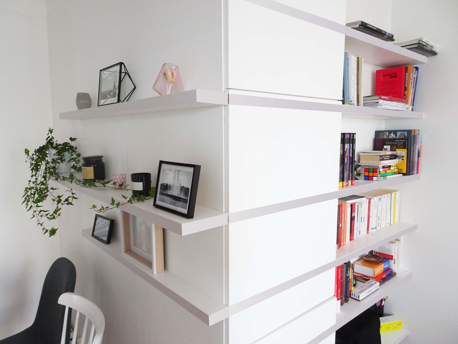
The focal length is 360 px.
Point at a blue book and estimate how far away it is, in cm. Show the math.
Position in the image: (345, 80)
Opposite edges: (345, 52), (346, 104)
Size in pixels = sqrt((346 - 345)^2 + (104 - 52)^2) = 52 px
Physical size: about 21.4 cm
Distance from the camera = focal length * physical size / size in pixels = 360 * 21.4 / 52 = 148.2 cm
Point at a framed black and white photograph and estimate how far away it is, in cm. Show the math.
Position in the image: (177, 187)
Opposite edges: (176, 162), (177, 213)
Size in pixels = sqrt((177 - 176)^2 + (213 - 162)^2) = 51 px
Physical size: about 15.2 cm
Distance from the camera = focal length * physical size / size in pixels = 360 * 15.2 / 51 = 107.3 cm
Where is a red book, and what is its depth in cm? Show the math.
Position in the image: (352, 221)
Opposite edges: (350, 240), (353, 203)
Size in pixels = sqrt((353 - 350)^2 + (240 - 203)^2) = 37 px
Physical size: about 17.4 cm
Distance from the camera = focal length * physical size / size in pixels = 360 * 17.4 / 37 = 169.3 cm
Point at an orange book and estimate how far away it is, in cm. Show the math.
Position in the image: (370, 267)
Opposite edges: (353, 268), (389, 266)
Size in pixels = sqrt((389 - 353)^2 + (268 - 266)^2) = 36 px
Physical size: about 18.3 cm
Distance from the camera = focal length * physical size / size in pixels = 360 * 18.3 / 36 = 183.0 cm
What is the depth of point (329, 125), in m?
1.320
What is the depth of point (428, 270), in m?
1.883
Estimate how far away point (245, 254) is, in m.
1.104
